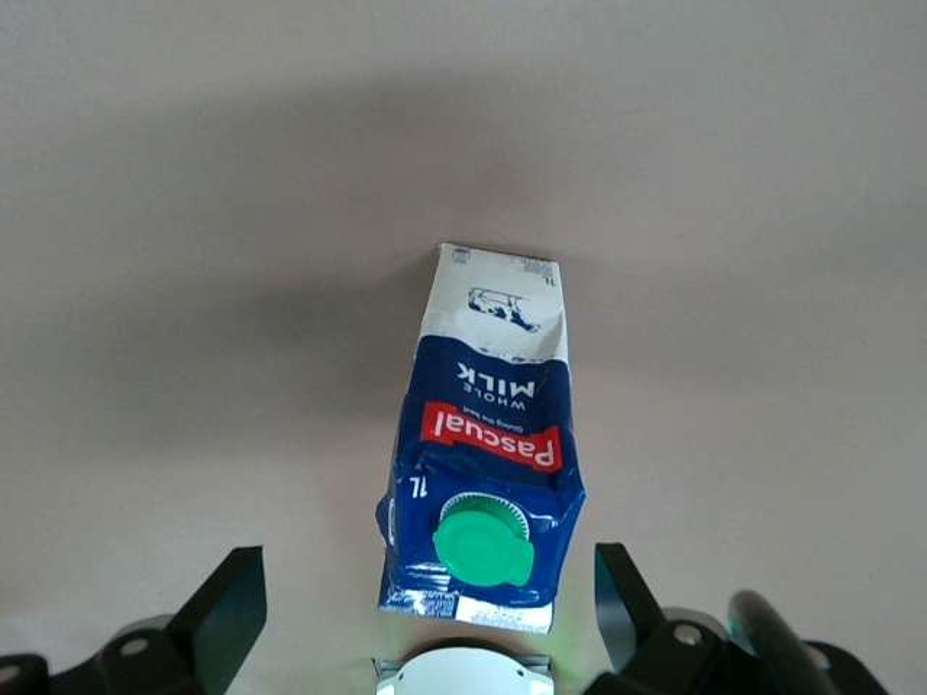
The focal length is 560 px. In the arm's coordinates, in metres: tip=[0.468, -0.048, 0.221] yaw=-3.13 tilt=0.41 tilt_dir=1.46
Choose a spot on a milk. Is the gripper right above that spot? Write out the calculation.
Milk: at (487, 464)
Spot straight below the gripper: (440, 459)
Offset right in the picture ≈ 0.017 m
Offset up in the picture ≈ -0.004 m
Picture right, in the arm's axes = (cos(yaw), sin(yaw)) = (cos(-3.13), sin(-3.13)) = (-1.000, -0.012)
Picture up, in the arm's axes = (-sin(yaw), cos(yaw)) = (0.012, -1.000)
Move = offset right × picture right + offset up × picture up = 0.017 × (-1.000, -0.012) + (-0.004) × (0.012, -1.000) = (-0.017, 0.004) m
Goal = tip + move = (0.468, -0.048) + (-0.017, 0.004) = (0.451, -0.044) m
Length of the move = √((-0.017)² + 0.004²) = 0.017 m
Lined up (within 0.02 m)? 0.017 < 0.02, so yes
